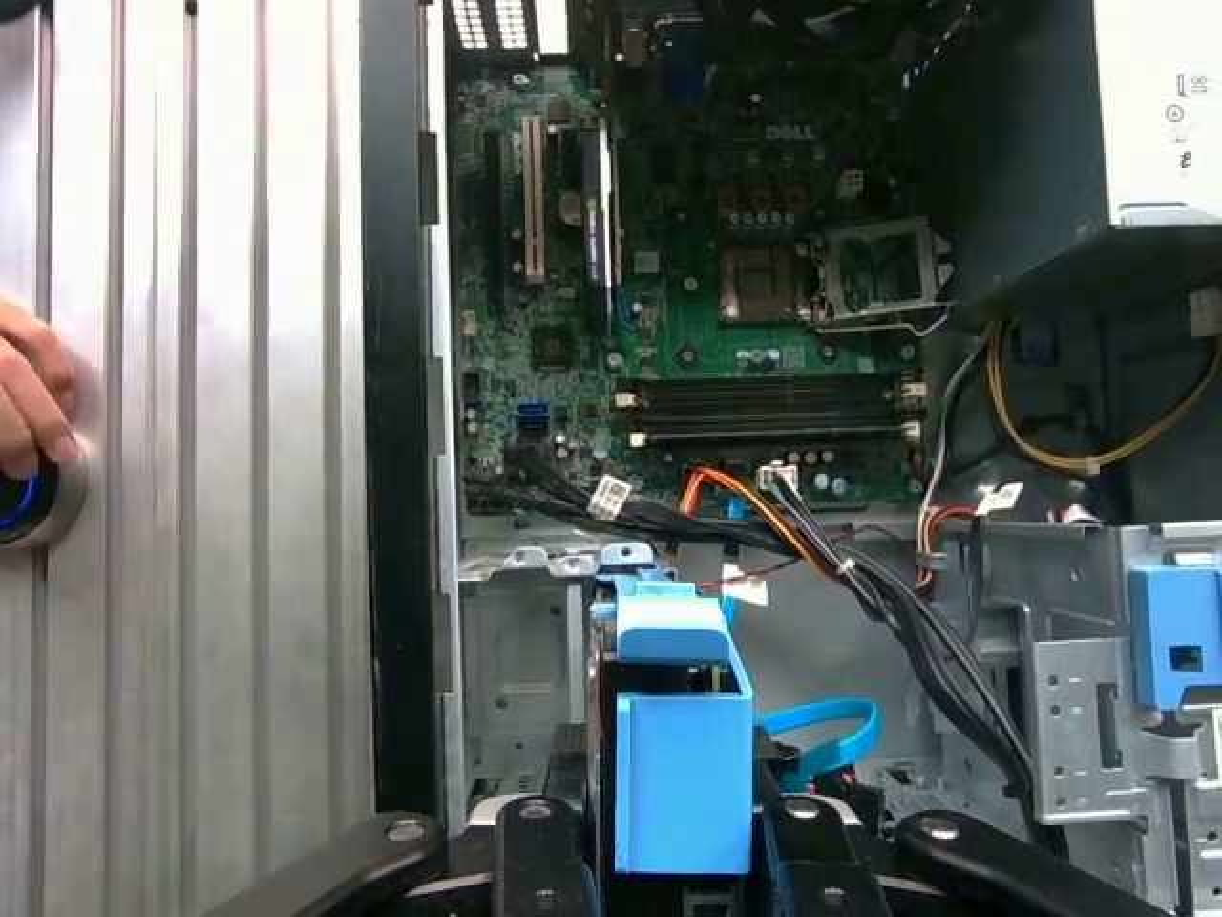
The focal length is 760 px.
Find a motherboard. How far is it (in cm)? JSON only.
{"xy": [697, 266], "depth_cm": 41.0}
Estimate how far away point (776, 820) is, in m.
0.11
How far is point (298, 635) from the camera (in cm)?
41.1
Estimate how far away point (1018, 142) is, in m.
0.32
